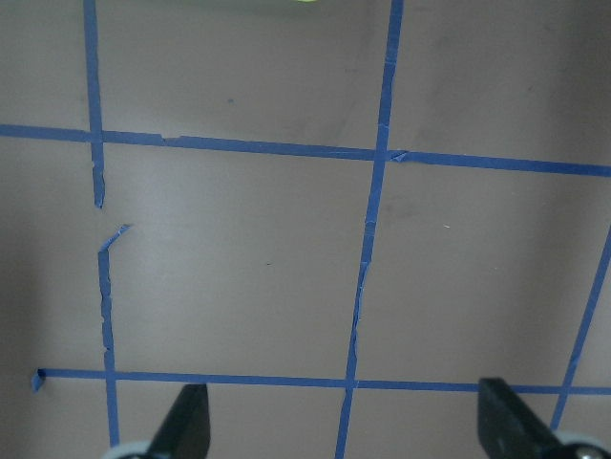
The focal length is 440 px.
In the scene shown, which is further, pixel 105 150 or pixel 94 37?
pixel 105 150

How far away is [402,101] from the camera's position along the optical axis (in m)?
0.38

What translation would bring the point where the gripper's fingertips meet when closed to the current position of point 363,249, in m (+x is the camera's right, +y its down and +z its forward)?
(0.041, -0.041, 0.256)

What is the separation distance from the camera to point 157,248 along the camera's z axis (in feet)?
1.33

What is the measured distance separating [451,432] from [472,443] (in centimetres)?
3.1

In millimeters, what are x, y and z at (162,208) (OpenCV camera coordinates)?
(-128, -20, 394)

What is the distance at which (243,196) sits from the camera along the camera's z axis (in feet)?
1.29

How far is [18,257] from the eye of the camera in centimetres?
40.1

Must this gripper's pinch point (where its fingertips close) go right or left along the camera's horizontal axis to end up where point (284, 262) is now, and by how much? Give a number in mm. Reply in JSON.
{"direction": "left", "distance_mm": 33}

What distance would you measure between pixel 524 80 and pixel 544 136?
0.05 meters

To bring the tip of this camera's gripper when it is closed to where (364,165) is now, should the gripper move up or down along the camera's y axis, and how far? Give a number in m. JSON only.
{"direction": "up", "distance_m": 0.115}

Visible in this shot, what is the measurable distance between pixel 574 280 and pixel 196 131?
1.273ft

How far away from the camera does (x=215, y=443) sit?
1.574 ft

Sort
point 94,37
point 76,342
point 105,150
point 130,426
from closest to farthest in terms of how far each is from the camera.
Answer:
1. point 94,37
2. point 105,150
3. point 76,342
4. point 130,426

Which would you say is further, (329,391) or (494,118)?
(329,391)

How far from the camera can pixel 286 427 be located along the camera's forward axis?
0.48 meters

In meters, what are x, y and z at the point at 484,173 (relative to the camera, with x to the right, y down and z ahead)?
(0.160, -0.052, 0.399)

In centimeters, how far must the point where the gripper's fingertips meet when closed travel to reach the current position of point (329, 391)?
32.5

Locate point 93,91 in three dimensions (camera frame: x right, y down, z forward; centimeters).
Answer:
(-17.4, -11.3, 35.9)

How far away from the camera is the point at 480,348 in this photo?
1.504 feet

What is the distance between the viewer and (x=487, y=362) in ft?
1.53

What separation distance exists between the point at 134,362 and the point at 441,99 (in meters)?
0.38

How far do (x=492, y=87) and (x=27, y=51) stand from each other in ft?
1.24

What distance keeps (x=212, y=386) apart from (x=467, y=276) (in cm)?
28.0

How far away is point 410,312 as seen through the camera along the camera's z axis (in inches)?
17.34

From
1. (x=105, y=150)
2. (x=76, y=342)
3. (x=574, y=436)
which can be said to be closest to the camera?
(x=105, y=150)

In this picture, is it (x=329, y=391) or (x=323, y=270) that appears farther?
(x=329, y=391)
